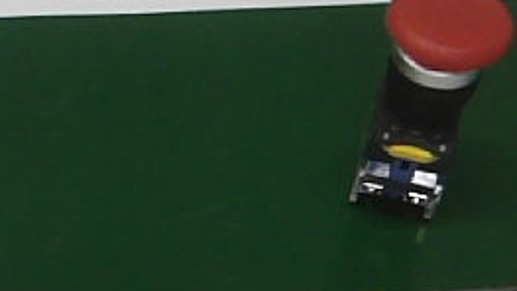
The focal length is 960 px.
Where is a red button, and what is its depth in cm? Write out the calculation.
Position in the image: (447, 24)
Opposite edges: (388, 25), (512, 25)
Span in pixels = 512 - 388 = 124 px
Actual span ~ 3.6 cm
Distance = focal length * actual span / span in pixels = 960 * 3.6 / 124 = 27.9 cm
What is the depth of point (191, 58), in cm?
38.8
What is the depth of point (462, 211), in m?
0.346
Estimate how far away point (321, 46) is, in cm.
39.4
